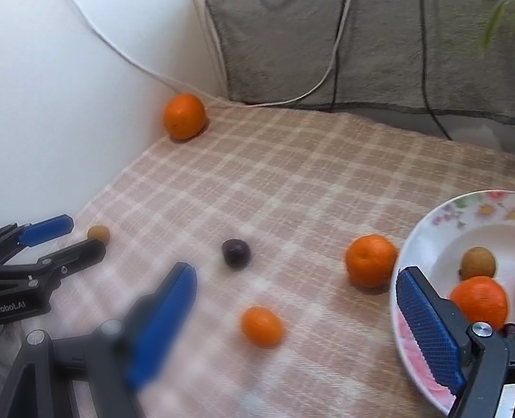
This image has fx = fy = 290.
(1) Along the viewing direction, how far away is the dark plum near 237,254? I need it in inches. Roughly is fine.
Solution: 9 in or so.
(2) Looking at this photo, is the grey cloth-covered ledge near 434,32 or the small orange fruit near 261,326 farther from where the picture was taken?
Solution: The grey cloth-covered ledge is deeper.
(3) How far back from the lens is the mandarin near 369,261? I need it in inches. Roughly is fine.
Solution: I'd say 7 in.
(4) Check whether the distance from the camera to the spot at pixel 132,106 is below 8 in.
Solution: No.
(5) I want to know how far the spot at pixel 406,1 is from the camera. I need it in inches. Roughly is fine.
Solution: I'd estimate 9 in.
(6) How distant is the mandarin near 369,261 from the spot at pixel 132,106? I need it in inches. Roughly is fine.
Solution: They're about 15 in apart.
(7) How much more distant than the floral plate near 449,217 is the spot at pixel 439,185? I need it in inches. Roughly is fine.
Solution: The spot at pixel 439,185 is farther by 2 in.
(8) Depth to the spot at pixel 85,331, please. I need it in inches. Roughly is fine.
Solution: About 9 in from the camera.
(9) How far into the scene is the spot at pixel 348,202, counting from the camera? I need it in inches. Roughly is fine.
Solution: About 10 in from the camera.
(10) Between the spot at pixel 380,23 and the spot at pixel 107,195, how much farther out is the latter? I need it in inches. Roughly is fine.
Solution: Something like 5 in.
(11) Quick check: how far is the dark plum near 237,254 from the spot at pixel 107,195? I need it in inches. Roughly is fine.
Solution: ~10 in
